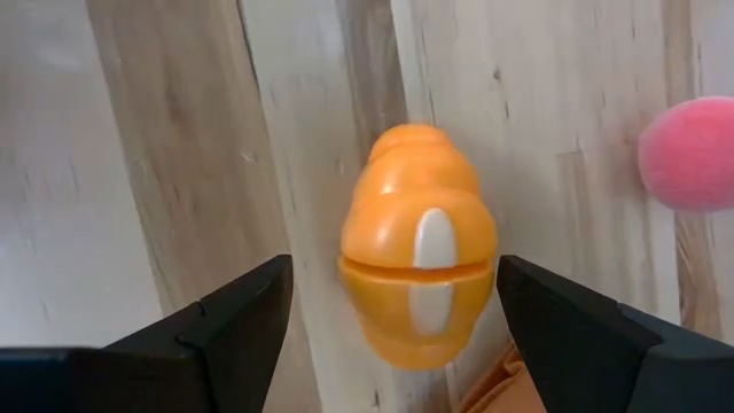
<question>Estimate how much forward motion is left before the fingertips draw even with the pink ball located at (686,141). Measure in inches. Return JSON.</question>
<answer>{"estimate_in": 0.3}</answer>
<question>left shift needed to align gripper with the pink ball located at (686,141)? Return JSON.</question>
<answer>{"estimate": false}</answer>
